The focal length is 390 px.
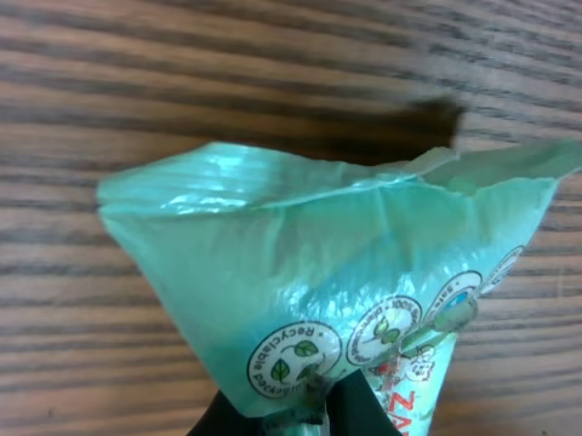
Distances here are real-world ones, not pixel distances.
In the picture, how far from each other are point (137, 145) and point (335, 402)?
0.059 metres

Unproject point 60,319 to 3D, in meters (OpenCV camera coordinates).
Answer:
(-0.053, 0.023, 0.091)

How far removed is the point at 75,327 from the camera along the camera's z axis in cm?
9.3

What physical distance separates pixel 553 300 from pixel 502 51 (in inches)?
3.49

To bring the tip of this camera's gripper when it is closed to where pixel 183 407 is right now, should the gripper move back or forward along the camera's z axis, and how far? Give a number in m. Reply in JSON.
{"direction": "forward", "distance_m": 0.020}

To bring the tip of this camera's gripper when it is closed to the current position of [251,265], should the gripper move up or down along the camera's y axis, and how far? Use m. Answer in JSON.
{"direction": "up", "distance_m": 0.027}

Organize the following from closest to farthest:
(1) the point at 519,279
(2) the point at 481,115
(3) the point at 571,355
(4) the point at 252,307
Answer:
(4) the point at 252,307, (2) the point at 481,115, (1) the point at 519,279, (3) the point at 571,355

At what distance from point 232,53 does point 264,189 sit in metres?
0.025

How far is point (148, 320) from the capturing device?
0.096 meters

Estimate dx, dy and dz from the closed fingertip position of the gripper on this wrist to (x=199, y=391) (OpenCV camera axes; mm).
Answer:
(-28, 15, 18)

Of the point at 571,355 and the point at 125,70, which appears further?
the point at 571,355

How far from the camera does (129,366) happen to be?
103mm

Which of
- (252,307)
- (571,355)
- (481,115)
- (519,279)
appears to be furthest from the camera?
(571,355)

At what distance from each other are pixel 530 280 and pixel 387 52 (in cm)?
8.7

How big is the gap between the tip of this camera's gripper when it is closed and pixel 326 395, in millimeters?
24

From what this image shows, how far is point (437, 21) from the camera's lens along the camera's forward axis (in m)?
0.075

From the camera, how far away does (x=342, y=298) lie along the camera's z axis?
0.064m

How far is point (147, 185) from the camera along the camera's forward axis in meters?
0.070

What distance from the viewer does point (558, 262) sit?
118 millimetres

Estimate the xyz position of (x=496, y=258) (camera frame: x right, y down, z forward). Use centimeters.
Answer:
(3.9, 0.8, 7.4)

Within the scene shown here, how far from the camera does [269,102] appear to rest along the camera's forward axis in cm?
7.6

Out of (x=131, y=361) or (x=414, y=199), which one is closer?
(x=414, y=199)

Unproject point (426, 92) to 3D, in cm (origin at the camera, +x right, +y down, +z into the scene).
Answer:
(2.9, -2.7, 8.2)

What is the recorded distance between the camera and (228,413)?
0.200 ft

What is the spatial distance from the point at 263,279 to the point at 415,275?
2.6cm

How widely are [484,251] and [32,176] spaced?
3.38 inches
